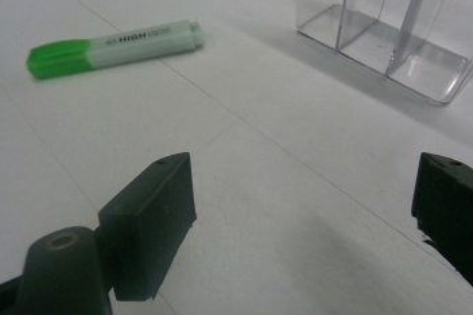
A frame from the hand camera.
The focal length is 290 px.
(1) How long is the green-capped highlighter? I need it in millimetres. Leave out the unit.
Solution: 120
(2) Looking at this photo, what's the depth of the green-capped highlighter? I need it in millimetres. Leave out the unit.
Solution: 202
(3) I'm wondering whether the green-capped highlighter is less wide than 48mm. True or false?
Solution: true
